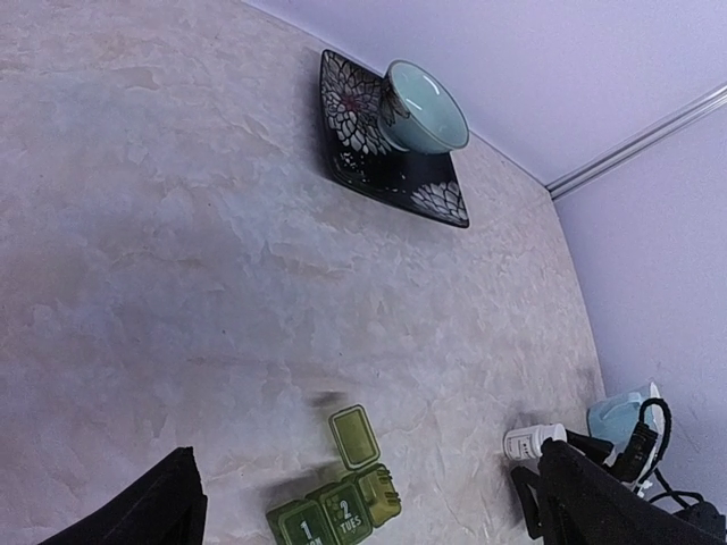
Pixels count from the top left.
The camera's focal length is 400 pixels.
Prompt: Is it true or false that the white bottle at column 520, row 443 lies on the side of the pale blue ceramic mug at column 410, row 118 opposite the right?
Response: false

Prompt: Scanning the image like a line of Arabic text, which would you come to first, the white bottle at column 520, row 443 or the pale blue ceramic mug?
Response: the white bottle

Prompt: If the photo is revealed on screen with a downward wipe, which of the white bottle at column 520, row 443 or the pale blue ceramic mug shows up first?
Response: the pale blue ceramic mug

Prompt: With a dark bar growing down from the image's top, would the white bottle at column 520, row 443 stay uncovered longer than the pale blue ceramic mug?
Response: yes

